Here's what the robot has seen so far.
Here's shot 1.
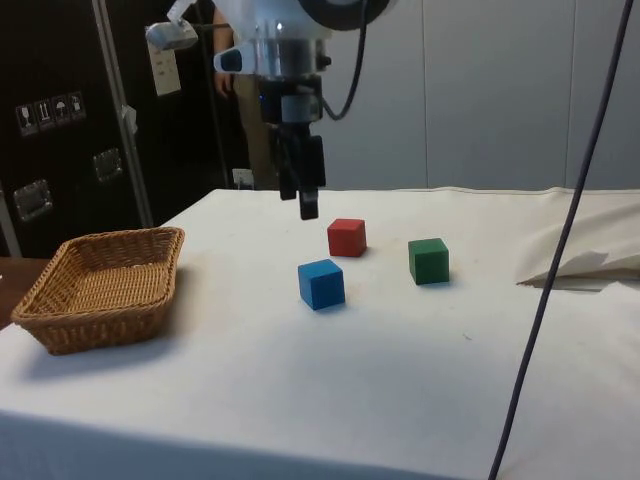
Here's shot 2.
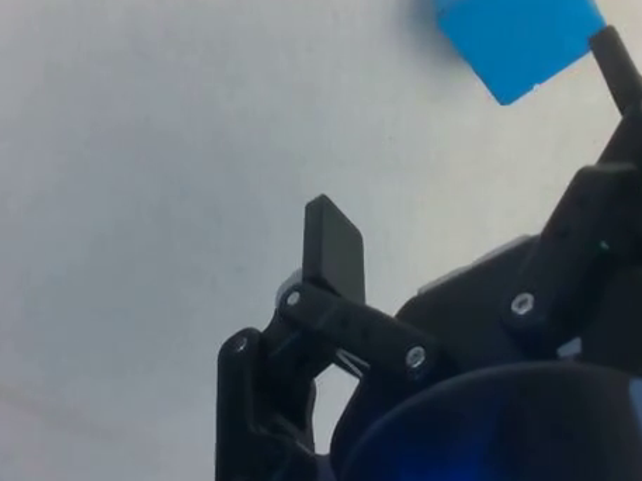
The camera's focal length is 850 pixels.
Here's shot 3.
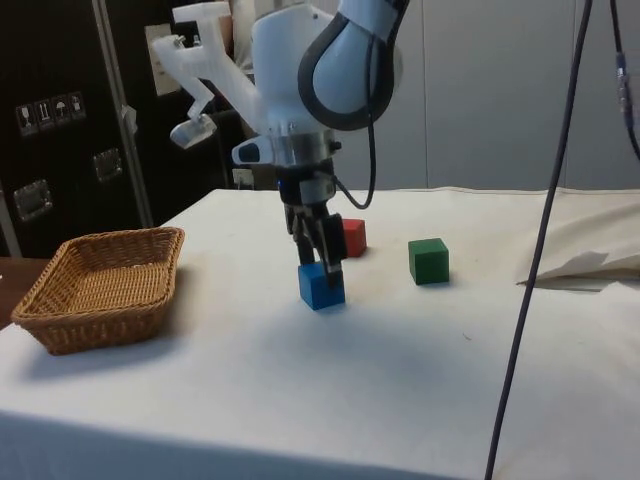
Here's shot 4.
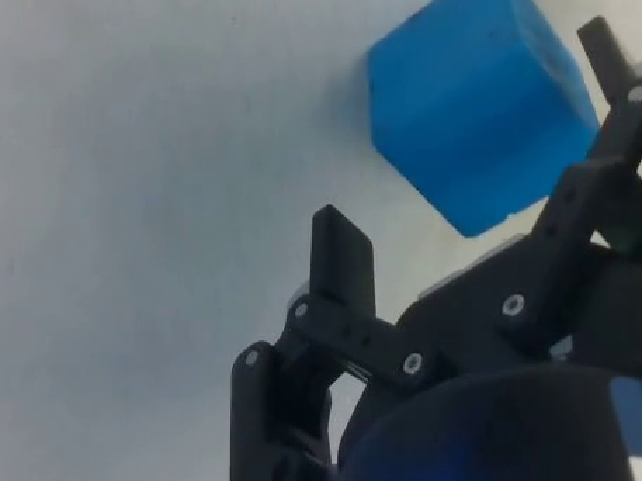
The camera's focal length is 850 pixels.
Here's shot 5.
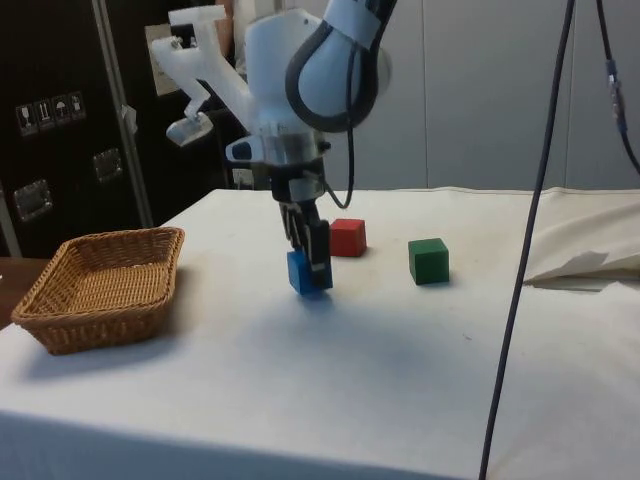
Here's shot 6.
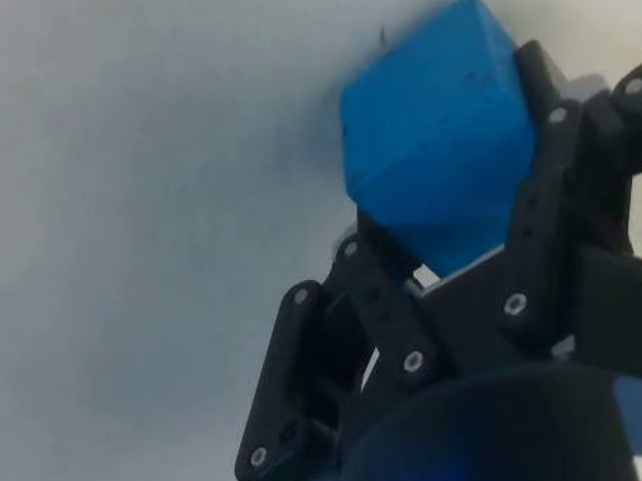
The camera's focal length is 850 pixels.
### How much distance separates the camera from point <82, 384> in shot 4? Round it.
It's roughly 39 centimetres from the lens.

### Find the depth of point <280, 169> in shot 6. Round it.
It's 30 centimetres away.

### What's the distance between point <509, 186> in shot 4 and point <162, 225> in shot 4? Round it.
Around 14 centimetres.

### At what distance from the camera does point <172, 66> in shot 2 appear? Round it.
40 centimetres.

